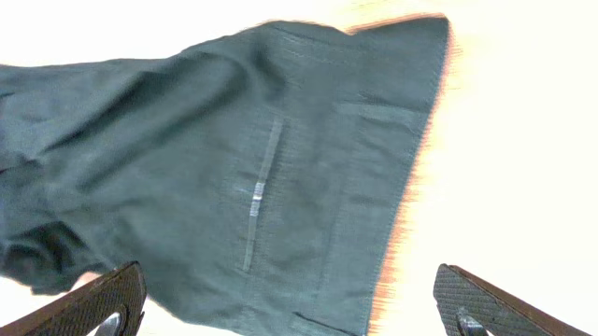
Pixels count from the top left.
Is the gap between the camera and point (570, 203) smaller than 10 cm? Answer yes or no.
no
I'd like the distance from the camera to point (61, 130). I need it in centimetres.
31.5 cm or so.
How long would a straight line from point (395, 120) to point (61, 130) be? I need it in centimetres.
Around 33.3 cm.
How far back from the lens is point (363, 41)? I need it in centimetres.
It's about 20.8 cm away.
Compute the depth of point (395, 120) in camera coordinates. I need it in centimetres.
It's roughly 20.9 cm from the lens.
